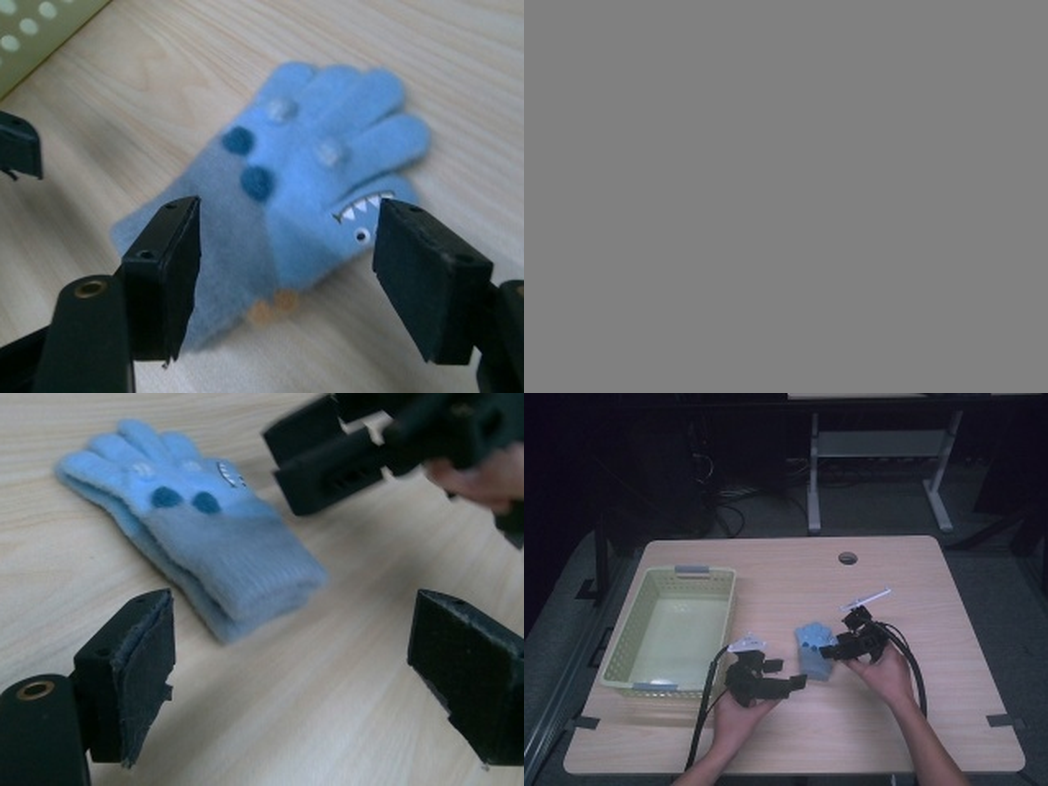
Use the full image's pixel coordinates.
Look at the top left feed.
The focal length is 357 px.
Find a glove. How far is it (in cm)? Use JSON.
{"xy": [300, 179], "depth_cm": 14.2}
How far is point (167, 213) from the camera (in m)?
0.09
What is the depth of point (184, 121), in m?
0.19
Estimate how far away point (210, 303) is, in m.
0.13
